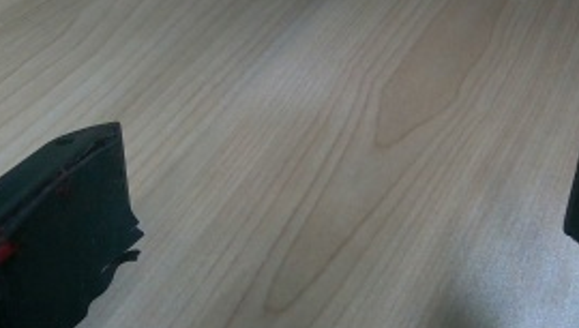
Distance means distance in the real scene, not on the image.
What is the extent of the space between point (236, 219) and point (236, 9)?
0.090m

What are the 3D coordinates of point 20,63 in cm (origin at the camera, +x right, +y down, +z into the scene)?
(-9.9, -3.7, 17.2)

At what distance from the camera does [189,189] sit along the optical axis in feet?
0.460

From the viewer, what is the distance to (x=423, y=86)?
15.5cm

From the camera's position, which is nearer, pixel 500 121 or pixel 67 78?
pixel 500 121

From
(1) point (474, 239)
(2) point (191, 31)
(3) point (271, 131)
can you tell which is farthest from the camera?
(2) point (191, 31)

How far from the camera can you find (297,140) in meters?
0.147

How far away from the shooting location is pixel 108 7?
186mm

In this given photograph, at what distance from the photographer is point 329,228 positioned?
0.131m

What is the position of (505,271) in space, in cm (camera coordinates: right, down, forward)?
(5.6, 2.8, 12.2)

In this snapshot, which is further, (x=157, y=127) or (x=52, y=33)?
(x=52, y=33)

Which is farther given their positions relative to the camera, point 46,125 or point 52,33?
point 52,33

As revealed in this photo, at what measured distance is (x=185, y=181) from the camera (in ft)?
0.466

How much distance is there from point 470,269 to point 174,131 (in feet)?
0.319

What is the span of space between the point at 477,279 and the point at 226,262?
6.6 centimetres

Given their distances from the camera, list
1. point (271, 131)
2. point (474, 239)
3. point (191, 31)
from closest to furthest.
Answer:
point (474, 239)
point (271, 131)
point (191, 31)

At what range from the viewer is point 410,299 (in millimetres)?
120

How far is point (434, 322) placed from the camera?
0.117 metres

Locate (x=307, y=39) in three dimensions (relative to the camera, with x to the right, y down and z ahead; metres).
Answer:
(0.007, -0.046, 0.170)

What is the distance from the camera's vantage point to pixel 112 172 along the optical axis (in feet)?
0.261

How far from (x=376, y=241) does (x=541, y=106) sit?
0.074 m

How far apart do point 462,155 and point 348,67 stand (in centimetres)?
5.0

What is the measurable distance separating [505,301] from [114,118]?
12.9 cm
